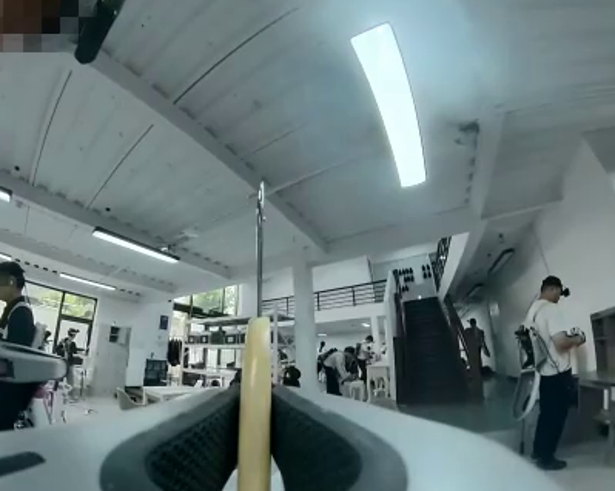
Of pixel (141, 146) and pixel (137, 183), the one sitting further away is pixel (137, 183).
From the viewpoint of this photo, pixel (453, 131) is 5.8 feet away.
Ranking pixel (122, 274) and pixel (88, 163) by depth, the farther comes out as pixel (122, 274).
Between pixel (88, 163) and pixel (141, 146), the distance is 2.1 feet.
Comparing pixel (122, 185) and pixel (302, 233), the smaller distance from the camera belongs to pixel (122, 185).
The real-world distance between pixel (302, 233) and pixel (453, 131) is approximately 5.9 feet.
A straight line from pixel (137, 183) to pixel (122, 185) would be 0.6 feet long.
